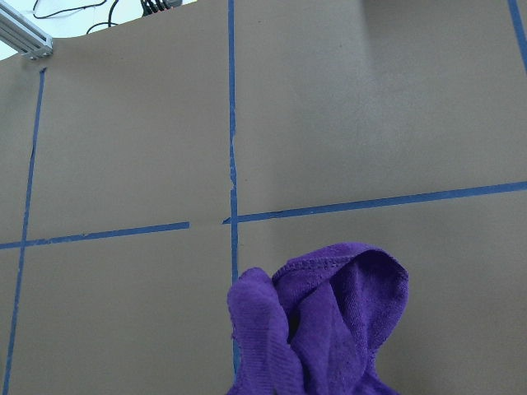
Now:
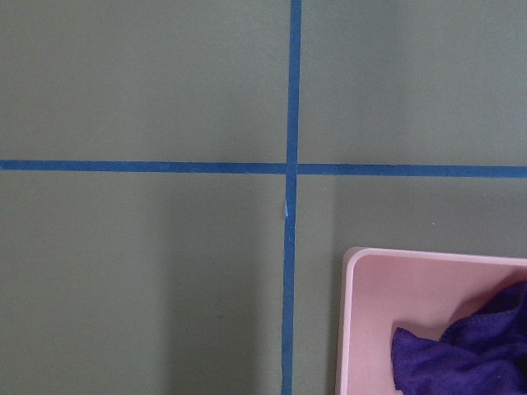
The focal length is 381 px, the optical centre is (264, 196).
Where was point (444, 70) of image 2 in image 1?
out of view
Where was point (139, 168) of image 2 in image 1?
[425, 198]
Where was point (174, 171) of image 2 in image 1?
[456, 196]
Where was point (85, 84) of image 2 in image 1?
[369, 145]
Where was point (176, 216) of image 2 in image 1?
[465, 231]
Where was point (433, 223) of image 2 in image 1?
out of view
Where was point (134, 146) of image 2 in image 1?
[418, 183]
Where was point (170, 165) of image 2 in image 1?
[451, 193]
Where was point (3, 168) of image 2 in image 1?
[313, 212]
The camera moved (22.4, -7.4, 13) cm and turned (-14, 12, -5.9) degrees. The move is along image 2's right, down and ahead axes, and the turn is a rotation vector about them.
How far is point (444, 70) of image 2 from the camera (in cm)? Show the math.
Same point in image 1: out of view, so can't triangulate
Depth by eye ≈ 34.3 cm
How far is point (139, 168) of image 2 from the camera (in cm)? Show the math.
Same point in image 1: (425, 198)
Lens distortion: small
Corrected for the turn = (425, 198) rotated by (14, -12, 5.9) degrees = (344, 118)
Shift in x = 344 - 139 = 205 px
Pixels from centre = 344 - 264 = 80 px
Depth = (focal length * move right - pixels from centre * move ahead) / shift = (381 * 22.4 - 80 * 13) / 205 = (8534.4 - 1040) / 205 = 7494.4 / 205 = 36.6 cm
